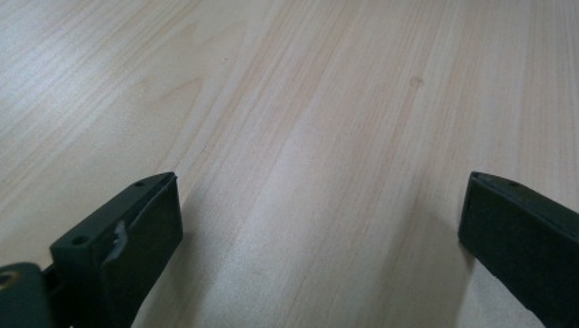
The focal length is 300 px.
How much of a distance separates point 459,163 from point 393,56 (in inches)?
2.25

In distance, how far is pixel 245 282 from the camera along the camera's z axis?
92 millimetres

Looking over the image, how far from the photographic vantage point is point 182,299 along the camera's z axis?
89 millimetres

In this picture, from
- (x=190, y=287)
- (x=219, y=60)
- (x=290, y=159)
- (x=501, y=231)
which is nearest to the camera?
(x=501, y=231)

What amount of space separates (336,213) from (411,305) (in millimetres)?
35

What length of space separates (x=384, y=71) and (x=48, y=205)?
0.462 feet

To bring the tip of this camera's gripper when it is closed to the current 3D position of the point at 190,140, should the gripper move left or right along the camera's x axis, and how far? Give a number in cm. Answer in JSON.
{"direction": "left", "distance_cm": 4.8}

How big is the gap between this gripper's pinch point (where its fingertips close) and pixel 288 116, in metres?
0.029

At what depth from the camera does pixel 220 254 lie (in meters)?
0.095

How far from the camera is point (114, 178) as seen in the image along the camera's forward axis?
108 millimetres

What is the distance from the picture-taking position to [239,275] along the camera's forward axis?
3.64 inches

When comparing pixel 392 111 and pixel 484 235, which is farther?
pixel 392 111

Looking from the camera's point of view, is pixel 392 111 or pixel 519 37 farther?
pixel 519 37

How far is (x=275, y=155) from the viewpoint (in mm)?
112

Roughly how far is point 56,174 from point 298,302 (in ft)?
0.322

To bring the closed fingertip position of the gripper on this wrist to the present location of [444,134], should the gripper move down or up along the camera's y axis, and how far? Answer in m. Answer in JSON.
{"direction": "up", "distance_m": 0.019}

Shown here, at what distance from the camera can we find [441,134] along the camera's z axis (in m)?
0.116

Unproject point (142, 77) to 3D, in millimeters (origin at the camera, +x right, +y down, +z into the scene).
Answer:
(-65, -38, 130)

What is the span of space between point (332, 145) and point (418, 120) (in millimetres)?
37

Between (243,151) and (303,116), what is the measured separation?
0.028 m

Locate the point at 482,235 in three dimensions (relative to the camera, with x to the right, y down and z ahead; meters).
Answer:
(0.051, 0.019, 0.077)

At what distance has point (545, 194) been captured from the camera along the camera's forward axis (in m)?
0.104

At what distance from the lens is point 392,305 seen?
8.8cm

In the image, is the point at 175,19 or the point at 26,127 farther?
the point at 175,19

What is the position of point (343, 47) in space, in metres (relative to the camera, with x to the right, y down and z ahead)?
(0.025, -0.055, 0.138)

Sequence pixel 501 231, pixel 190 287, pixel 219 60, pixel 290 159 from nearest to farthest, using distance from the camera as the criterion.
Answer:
pixel 501 231, pixel 190 287, pixel 290 159, pixel 219 60

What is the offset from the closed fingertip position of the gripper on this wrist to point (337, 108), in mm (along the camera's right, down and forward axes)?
(10, -30, 8)
